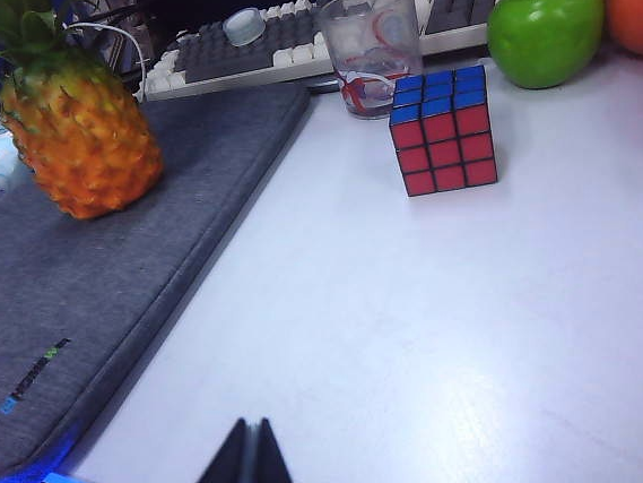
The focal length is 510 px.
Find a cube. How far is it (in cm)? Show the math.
Position in the image: (441, 132)
Opposite edges: (433, 73), (451, 188)
Size in the image = √((451 - 433)² + (188 - 73)²) = 116 px
Physical size ≈ 7.8 cm
Depth = focal length × physical size / size in the image = 510 × 7.8 / 116 = 34.3 cm
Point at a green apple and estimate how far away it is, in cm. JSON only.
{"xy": [546, 26], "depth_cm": 36.8}
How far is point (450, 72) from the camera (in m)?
0.34
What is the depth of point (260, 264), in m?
0.35
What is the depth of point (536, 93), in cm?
40.6
